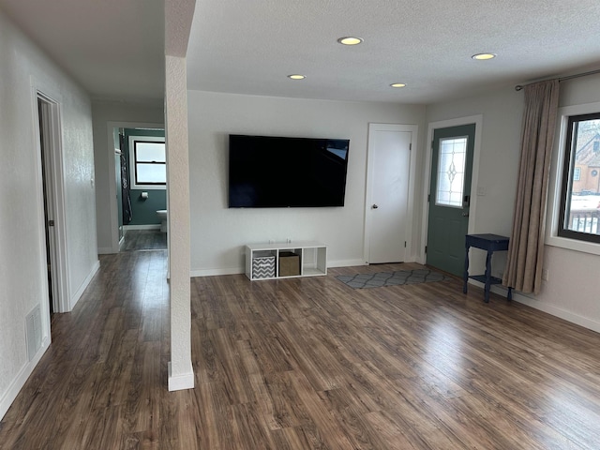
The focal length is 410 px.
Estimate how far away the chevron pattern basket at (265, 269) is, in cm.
538.7
